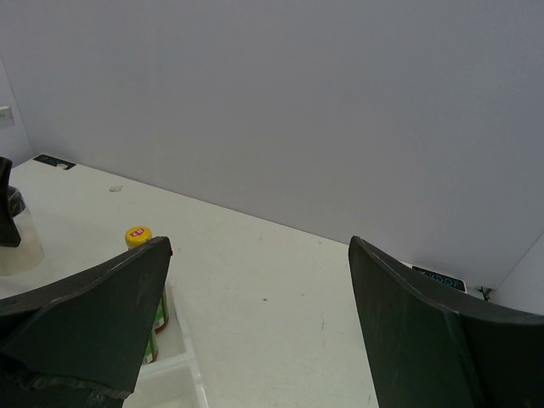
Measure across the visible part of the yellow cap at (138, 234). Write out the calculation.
Physical size: about 3.2 cm
Endpoints: (126, 240), (150, 229)
Size in the image = sqrt((150 - 126)^2 + (240 - 229)^2) = 26 px
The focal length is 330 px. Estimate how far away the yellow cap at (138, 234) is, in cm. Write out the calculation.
Distance = focal length * physical size / size in the image = 330 * 3.2 / 26 = 40.6 cm
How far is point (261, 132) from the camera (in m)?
0.674
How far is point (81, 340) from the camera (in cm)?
8.3
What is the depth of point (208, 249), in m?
0.691
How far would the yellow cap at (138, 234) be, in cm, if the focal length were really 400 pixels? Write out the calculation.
Distance = focal length * physical size / size in the image = 400 * 3.2 / 26 = 49.2 cm
